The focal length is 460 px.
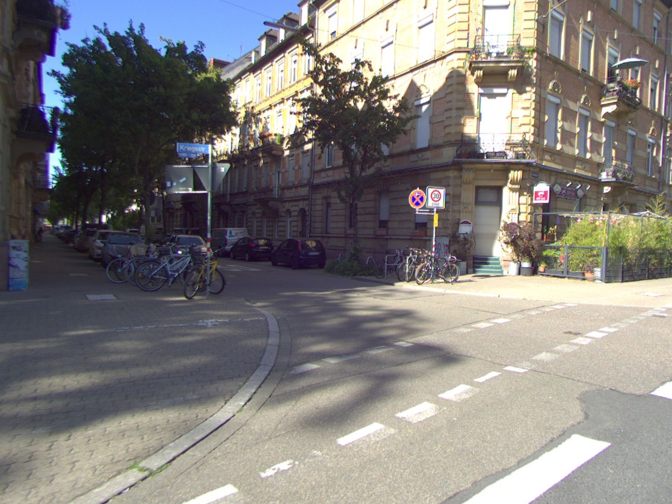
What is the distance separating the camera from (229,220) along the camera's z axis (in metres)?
42.7

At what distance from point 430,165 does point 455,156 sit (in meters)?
1.23

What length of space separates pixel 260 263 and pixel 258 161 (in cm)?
1396

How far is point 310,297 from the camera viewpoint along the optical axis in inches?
449

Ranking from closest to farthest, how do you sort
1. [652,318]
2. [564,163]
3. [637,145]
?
[652,318] → [564,163] → [637,145]

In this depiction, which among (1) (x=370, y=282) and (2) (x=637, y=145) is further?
(2) (x=637, y=145)

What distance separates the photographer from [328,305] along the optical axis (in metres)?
10.1

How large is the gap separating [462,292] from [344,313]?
550 centimetres

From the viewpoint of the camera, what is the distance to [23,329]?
649 centimetres

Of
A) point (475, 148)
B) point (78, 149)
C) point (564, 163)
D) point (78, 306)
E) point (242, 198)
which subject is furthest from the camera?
point (242, 198)

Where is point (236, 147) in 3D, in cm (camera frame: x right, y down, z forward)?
(-898, -908, 4178)

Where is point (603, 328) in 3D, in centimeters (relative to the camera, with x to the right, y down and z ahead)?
(465, 127, 773)

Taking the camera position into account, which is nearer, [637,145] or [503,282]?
[503,282]

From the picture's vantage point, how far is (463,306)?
10202 millimetres

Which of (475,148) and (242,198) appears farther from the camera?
(242,198)

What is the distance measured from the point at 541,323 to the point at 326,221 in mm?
20837

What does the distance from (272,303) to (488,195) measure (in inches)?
487

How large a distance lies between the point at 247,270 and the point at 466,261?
927 cm

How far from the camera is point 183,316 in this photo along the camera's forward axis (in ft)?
26.1

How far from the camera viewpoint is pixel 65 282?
485 inches

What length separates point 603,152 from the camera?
21923 mm

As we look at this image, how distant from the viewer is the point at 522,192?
18.3 meters

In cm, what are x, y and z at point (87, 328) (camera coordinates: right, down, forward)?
(-349, 103, 668)
